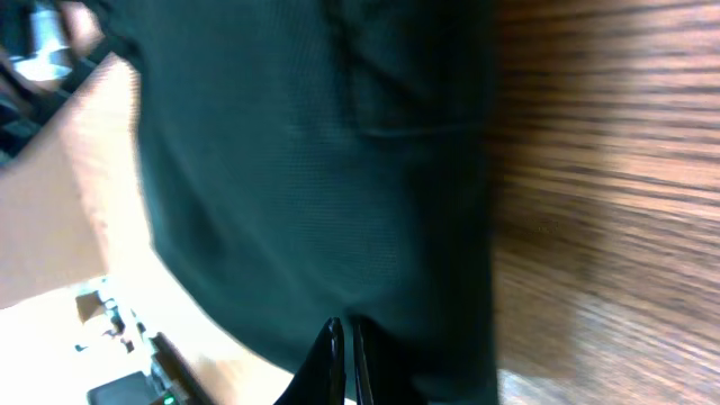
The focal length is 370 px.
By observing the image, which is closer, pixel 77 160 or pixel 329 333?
pixel 329 333

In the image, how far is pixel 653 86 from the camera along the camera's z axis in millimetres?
64

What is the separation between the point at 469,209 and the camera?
90mm

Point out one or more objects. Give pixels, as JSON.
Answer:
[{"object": "dark cloth", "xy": [316, 169]}]

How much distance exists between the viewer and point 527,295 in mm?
95

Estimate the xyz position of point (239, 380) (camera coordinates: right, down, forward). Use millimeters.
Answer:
(-105, 160, 324)

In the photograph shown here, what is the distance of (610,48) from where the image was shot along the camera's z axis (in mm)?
67

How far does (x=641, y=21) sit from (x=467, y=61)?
30 millimetres

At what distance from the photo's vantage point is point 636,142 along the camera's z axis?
0.068 meters

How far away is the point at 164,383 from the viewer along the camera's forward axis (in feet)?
1.637

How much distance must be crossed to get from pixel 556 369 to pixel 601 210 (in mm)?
47

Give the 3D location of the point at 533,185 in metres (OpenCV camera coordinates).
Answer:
(0.041, -0.004, 0.084)

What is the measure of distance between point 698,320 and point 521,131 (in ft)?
0.164

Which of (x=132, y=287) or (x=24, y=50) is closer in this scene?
(x=24, y=50)

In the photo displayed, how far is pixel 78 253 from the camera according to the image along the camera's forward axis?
81.0 centimetres

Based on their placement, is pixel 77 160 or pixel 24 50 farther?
pixel 77 160

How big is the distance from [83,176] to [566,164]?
0.750m

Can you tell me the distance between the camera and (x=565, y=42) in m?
0.071
